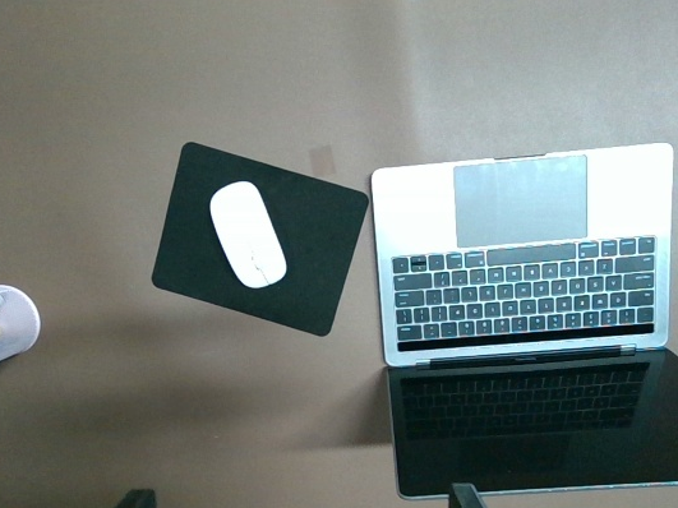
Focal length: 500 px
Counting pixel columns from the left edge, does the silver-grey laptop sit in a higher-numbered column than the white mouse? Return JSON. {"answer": "yes"}
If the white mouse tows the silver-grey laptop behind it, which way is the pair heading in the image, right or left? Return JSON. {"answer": "left"}
